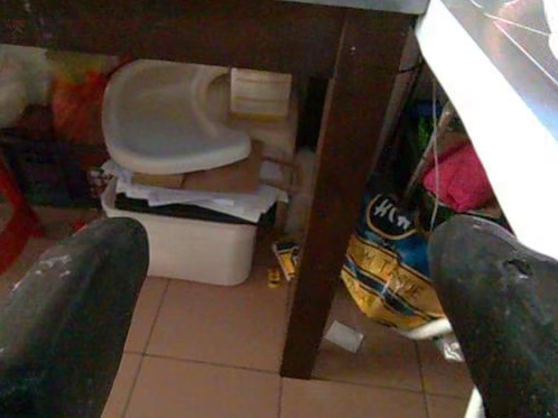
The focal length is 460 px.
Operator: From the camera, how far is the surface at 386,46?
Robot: The camera is 43.2 centimetres from the surface at 386,46.
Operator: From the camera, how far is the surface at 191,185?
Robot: The camera is 87.4 centimetres from the surface at 191,185.
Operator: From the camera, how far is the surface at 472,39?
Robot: The camera is 30.6 centimetres from the surface at 472,39.
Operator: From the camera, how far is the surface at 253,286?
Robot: The camera is 102.6 centimetres from the surface at 253,286.
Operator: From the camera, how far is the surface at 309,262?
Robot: The camera is 66.6 centimetres from the surface at 309,262.
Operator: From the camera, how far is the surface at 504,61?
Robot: The camera is 27.8 centimetres from the surface at 504,61.
